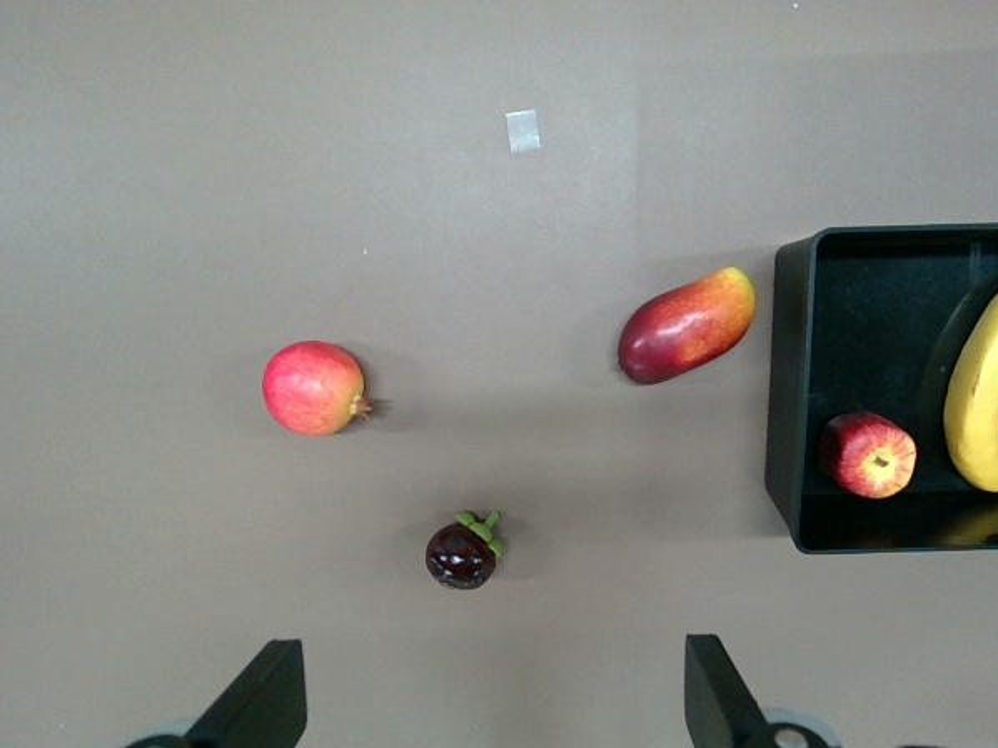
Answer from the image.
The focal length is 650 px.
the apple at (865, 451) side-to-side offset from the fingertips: right: 26.8 centimeters
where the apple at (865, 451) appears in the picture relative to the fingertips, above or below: above
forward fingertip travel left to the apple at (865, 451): 34.8 centimeters
